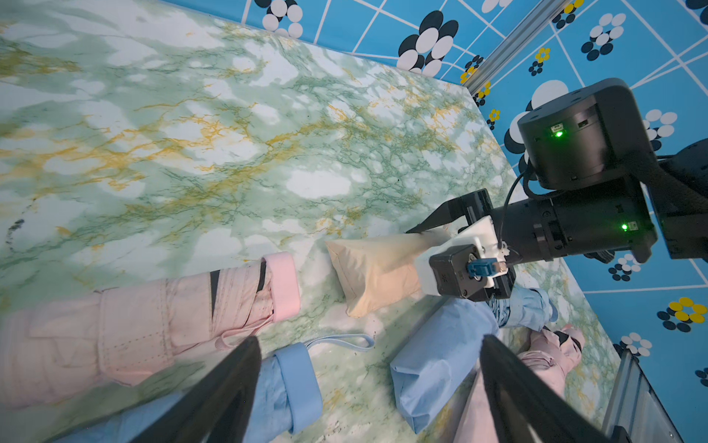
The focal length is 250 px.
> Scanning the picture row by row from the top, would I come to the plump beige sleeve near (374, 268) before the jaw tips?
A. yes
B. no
A
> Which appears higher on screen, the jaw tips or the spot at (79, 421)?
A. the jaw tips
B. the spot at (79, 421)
A
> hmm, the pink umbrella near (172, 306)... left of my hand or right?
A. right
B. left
B
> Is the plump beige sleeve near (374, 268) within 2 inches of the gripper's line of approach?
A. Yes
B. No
B
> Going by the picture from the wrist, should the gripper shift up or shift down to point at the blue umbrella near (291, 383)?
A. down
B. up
A
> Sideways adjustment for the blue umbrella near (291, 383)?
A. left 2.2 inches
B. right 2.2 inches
A
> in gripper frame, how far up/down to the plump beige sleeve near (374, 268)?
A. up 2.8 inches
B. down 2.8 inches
B
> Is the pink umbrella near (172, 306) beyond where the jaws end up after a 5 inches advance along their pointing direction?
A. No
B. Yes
A
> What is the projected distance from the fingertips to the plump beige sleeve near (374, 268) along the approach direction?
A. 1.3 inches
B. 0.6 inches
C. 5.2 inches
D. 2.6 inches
C
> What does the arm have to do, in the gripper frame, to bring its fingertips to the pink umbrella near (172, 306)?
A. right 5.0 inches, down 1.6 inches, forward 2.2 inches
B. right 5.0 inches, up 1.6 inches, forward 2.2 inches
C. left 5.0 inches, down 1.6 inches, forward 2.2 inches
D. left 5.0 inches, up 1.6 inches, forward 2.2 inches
C
